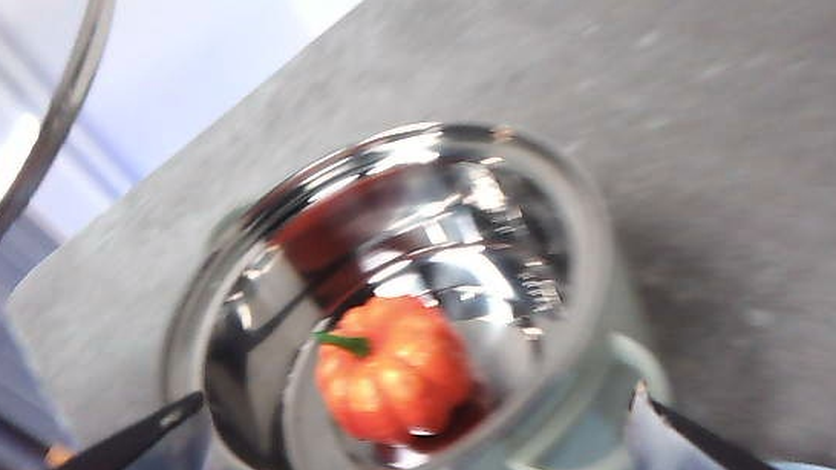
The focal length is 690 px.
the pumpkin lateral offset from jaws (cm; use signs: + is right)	-1.2
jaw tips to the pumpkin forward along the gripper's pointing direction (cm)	18.4
